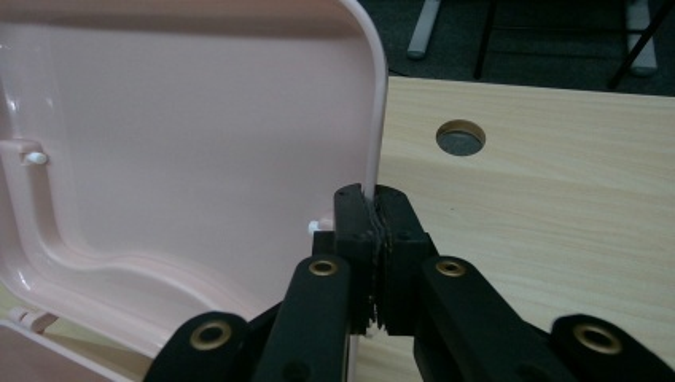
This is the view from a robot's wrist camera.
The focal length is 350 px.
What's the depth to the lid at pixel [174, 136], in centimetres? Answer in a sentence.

Seen from the camera, the lid at pixel [174, 136] lies at a depth of 18.4 cm.

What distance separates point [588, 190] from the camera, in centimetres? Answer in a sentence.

The estimated depth of point [588, 190] from the camera is 30.3 cm.

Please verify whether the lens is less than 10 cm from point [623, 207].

no

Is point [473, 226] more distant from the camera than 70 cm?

no

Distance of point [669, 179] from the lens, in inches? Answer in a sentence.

Relative to the camera, point [669, 179] sits at a depth of 11.6 in.

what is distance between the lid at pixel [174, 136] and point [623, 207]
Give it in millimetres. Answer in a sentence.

In the real scene, the lid at pixel [174, 136] and point [623, 207] are separated by 347 mm, point to point.

